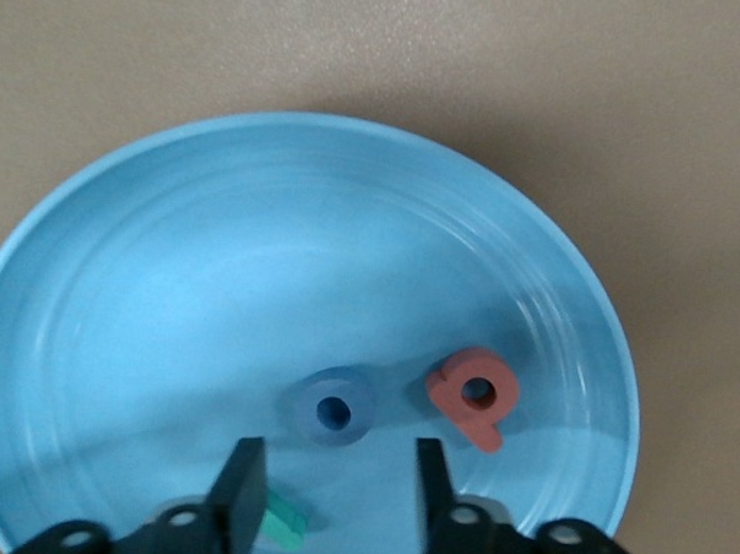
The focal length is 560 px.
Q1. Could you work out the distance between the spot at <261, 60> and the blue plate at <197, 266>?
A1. 6.3 cm

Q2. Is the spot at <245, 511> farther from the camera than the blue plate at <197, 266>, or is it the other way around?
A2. The blue plate at <197, 266>

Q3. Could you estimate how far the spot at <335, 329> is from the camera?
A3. 17.5 cm

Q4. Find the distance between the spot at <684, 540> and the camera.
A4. 20.2 cm

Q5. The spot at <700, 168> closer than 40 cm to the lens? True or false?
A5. True

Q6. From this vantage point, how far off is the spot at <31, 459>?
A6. 17.6 cm

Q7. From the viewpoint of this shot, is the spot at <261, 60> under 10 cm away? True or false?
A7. False

